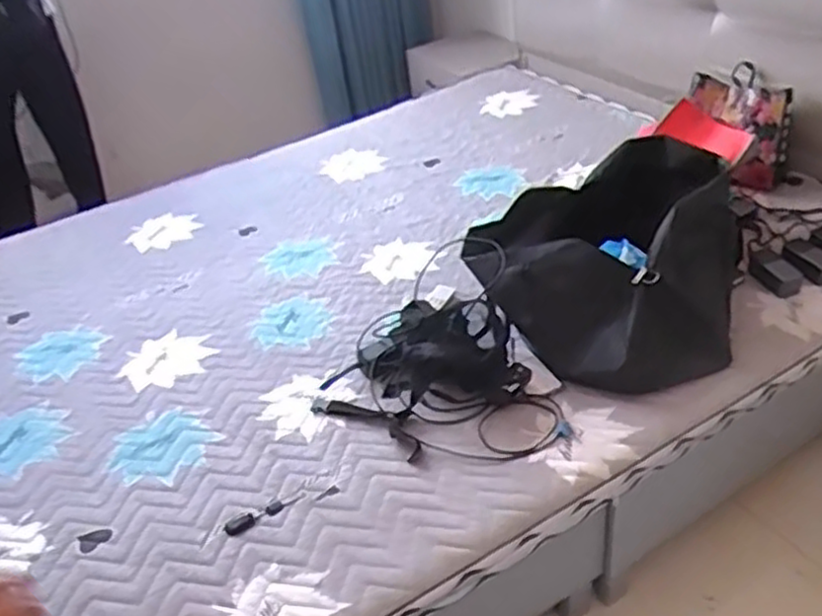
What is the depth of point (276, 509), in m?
1.32
